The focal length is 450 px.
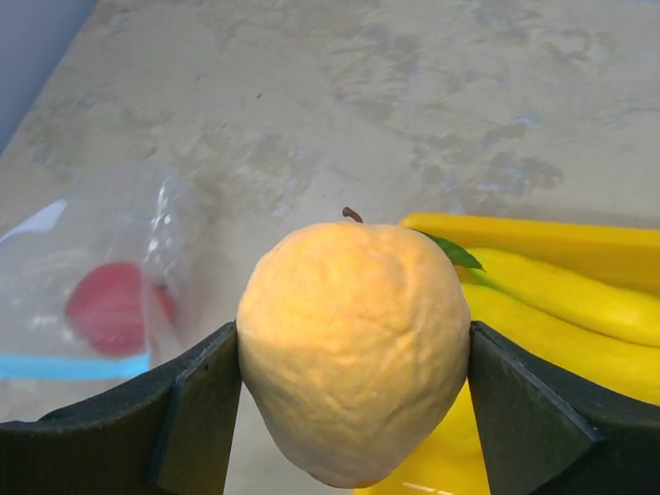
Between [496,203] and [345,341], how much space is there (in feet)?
0.94

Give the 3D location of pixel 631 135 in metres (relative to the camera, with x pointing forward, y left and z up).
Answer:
(0.341, -0.242, 0.090)

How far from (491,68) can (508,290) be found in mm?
219

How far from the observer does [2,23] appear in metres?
0.54

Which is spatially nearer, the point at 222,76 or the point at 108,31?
the point at 222,76

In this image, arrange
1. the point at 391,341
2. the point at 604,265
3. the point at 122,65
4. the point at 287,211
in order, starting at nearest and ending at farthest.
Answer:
the point at 391,341 → the point at 604,265 → the point at 287,211 → the point at 122,65

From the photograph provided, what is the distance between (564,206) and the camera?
0.34 meters

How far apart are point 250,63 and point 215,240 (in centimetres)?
19.9

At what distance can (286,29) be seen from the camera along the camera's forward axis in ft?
1.59

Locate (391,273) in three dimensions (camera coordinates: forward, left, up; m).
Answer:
(0.117, -0.016, -0.007)

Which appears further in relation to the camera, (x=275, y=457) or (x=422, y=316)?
(x=275, y=457)

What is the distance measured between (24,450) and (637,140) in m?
0.41

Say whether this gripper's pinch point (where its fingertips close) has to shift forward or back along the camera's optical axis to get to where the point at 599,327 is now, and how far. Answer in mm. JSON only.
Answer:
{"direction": "forward", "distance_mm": 130}

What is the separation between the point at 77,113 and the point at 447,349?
564 millimetres

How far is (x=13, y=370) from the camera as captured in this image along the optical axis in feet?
0.73

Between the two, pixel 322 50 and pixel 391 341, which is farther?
pixel 322 50

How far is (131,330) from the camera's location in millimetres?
368

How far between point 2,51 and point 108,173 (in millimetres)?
216

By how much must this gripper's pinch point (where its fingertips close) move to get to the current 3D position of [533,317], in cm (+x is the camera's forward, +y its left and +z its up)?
(14.0, -12.7, -1.8)

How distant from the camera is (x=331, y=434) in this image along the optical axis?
0.363 feet

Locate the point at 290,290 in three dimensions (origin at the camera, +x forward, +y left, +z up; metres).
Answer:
(0.118, 0.010, -0.011)

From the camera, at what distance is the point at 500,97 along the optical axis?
386 mm

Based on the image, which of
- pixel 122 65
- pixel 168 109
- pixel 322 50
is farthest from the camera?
pixel 122 65

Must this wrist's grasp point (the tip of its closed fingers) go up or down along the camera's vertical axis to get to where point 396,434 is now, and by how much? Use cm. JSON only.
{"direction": "down", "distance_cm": 2.0}

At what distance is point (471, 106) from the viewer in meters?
0.39

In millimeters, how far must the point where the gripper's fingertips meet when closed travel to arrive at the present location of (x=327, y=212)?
262

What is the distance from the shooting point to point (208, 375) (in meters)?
0.11
